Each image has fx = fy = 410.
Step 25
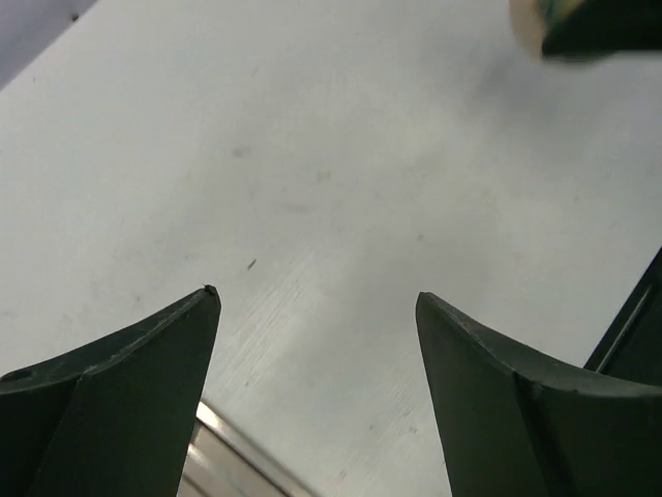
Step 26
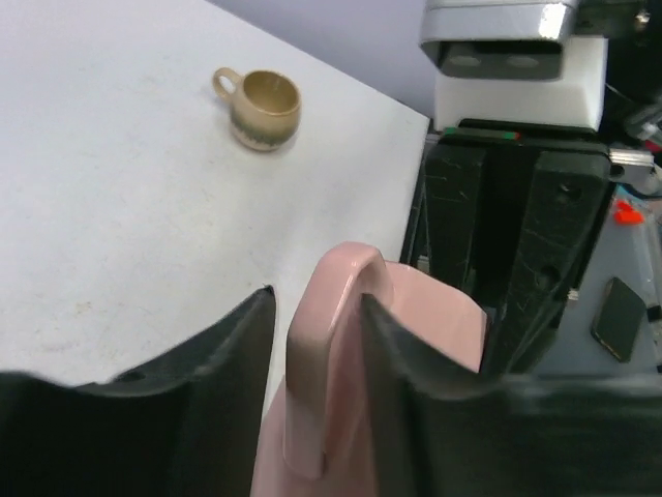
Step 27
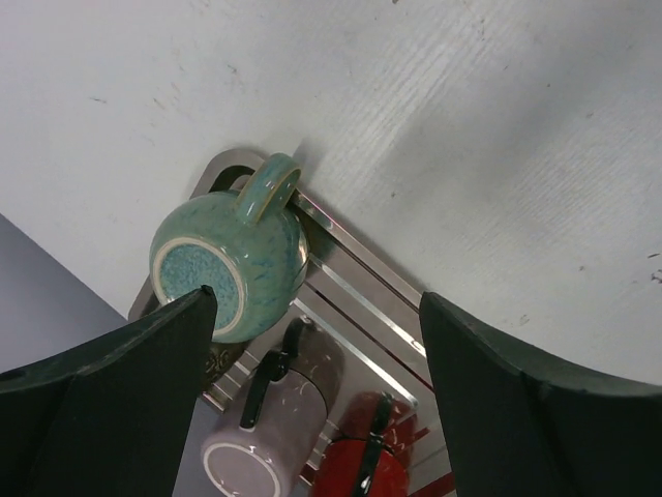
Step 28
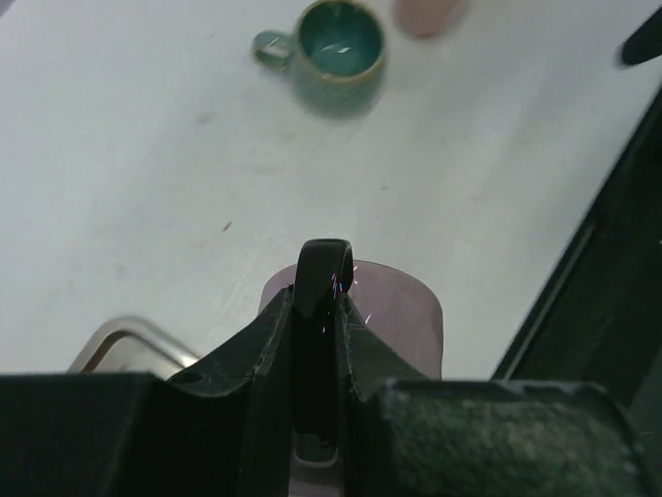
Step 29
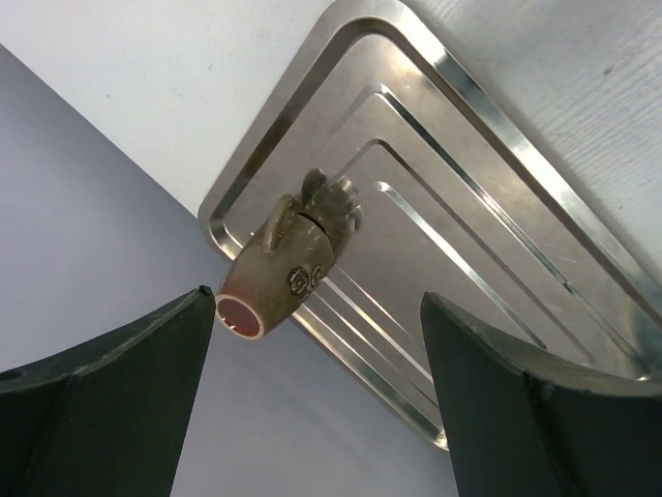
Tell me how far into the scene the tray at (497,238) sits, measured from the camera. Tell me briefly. Close to 255 millimetres.
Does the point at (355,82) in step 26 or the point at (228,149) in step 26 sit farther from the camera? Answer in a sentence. The point at (355,82) in step 26 is the more distant one.
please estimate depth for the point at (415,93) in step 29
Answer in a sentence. Its depth is about 225 millimetres.
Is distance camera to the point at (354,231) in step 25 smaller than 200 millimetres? No
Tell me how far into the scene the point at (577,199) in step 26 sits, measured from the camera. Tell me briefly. About 141 millimetres.
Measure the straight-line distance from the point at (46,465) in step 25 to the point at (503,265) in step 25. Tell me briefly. Best guess: 446 millimetres.
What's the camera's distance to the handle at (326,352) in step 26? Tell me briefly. Maybe 123 millimetres.
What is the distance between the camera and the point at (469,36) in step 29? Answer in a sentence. I'd estimate 200 millimetres.
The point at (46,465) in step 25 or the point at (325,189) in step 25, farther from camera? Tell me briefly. the point at (325,189) in step 25
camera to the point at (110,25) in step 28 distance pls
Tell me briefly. 468 millimetres.
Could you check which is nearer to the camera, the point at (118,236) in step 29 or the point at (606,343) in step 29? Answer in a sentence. The point at (606,343) in step 29 is nearer the lens.
